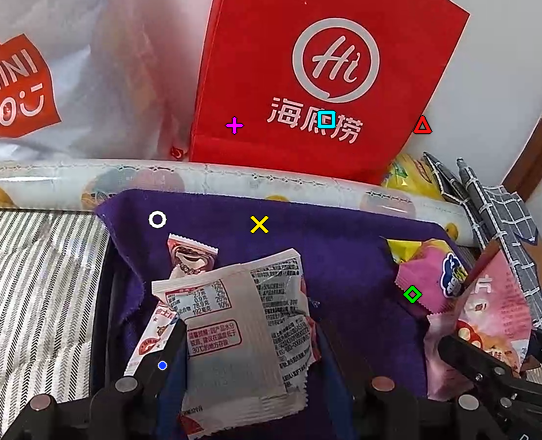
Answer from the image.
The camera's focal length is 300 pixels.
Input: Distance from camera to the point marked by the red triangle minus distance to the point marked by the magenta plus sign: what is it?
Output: The point marked by the red triangle sits 154 mm further back.
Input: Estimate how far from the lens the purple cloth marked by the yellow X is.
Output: Somewhere near 239 mm.
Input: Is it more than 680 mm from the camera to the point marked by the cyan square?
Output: No
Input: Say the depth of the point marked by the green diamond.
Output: 190 mm.
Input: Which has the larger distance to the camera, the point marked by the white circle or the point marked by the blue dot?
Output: The point marked by the white circle lies farther out.
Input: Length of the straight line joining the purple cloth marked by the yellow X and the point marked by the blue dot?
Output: They're about 167 mm apart.
